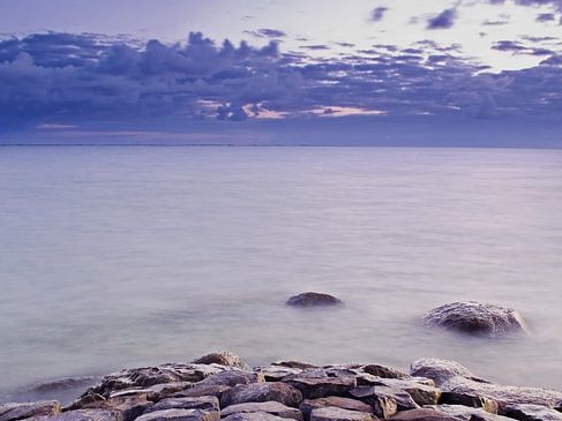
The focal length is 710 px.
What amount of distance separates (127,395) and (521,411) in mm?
2455

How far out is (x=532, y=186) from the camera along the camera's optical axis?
35.2 meters

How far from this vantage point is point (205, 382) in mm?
4532

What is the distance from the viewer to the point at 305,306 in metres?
9.31

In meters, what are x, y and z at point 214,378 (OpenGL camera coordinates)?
(-0.43, -1.10, -4.59)

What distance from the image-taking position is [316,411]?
3517mm

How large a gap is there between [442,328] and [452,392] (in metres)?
3.95

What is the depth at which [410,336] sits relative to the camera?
808 centimetres

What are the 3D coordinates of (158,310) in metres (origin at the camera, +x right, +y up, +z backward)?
(-1.62, -1.34, -9.49)

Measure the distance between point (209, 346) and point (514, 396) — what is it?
13.4 feet

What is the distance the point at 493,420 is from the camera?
134 inches

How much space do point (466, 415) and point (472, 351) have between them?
392 cm

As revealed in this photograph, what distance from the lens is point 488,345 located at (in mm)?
7418

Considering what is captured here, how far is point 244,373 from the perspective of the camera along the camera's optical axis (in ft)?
15.5

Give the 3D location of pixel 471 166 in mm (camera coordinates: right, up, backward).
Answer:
(17485, 3993, -64706)

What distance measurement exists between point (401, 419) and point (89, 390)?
2.85m

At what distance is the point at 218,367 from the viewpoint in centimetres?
557
